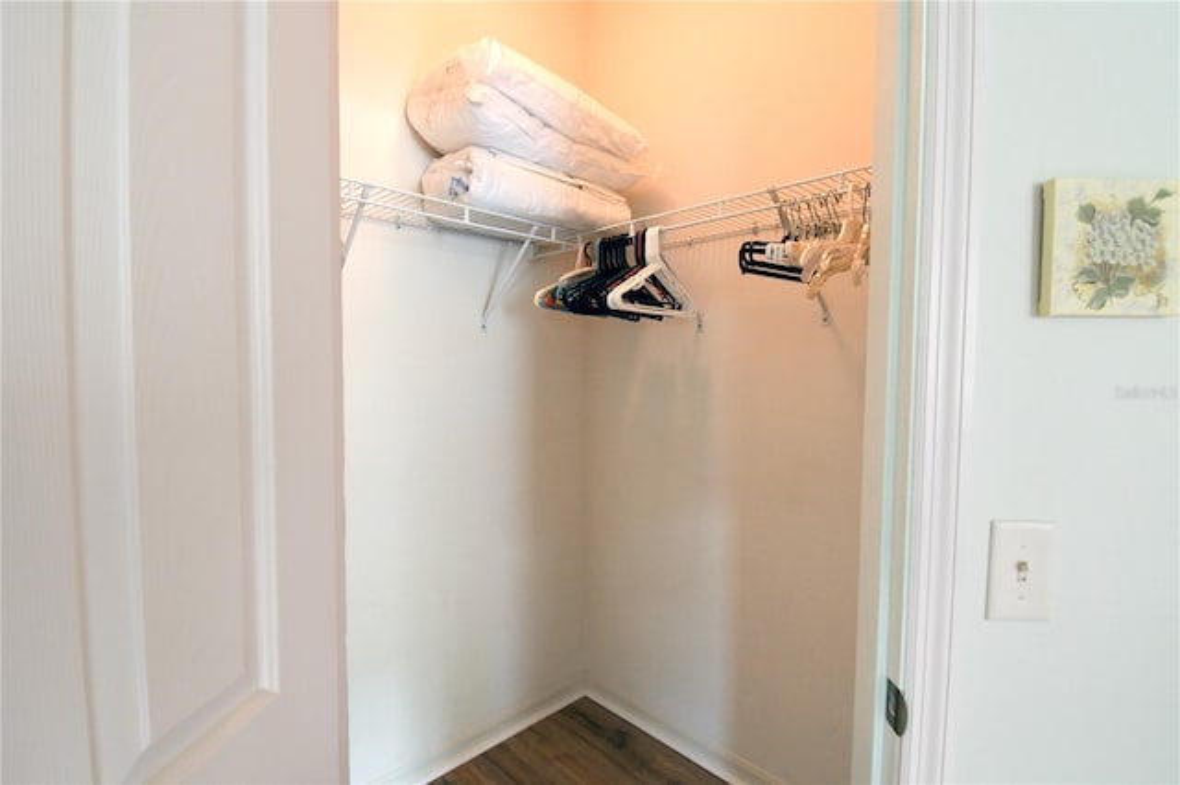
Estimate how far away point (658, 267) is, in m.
1.51
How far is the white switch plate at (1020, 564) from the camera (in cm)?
60.0
